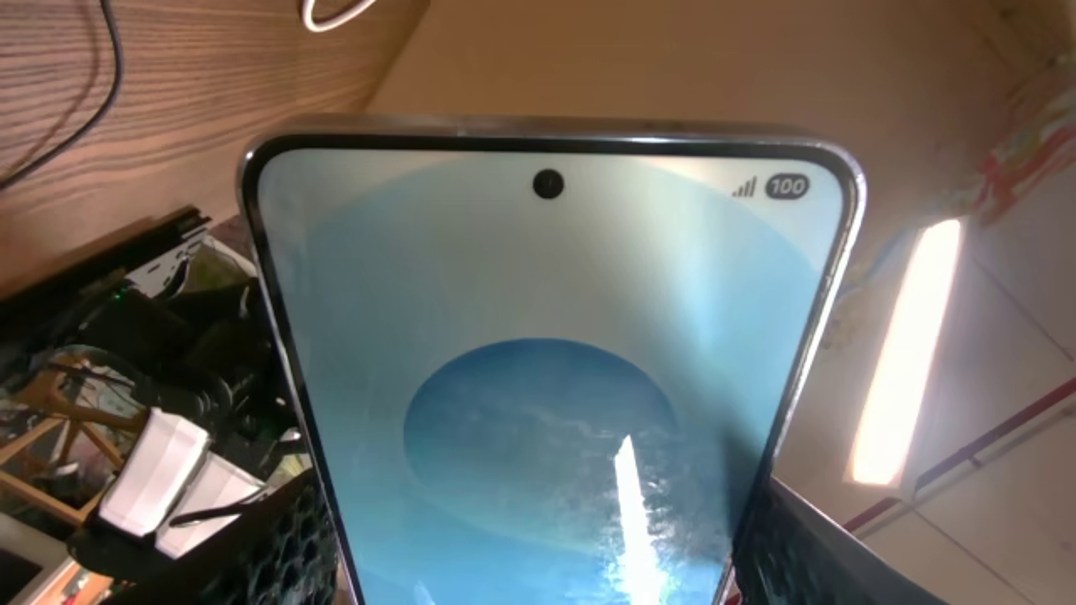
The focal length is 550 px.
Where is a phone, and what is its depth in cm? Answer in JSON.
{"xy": [550, 279], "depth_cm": 6.5}
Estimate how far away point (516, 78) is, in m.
0.814
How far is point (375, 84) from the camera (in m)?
0.813
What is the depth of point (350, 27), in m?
0.581
